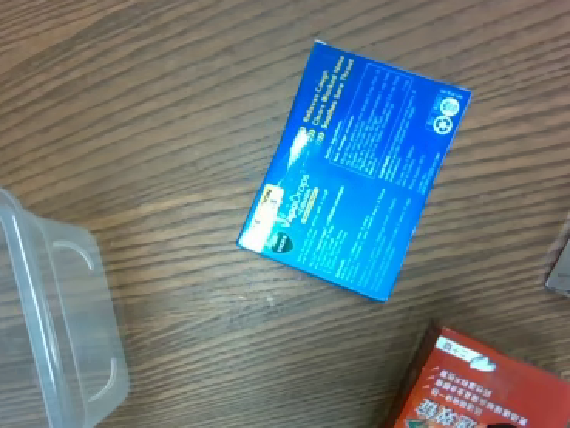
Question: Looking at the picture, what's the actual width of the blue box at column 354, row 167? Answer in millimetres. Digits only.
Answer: 78

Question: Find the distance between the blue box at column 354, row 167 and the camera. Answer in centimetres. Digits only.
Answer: 25.1

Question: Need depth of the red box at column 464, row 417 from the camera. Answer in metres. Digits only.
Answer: 0.241

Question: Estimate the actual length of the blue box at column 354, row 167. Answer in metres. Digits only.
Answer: 0.111

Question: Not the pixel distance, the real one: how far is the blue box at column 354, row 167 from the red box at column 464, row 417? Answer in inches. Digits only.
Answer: 5.3

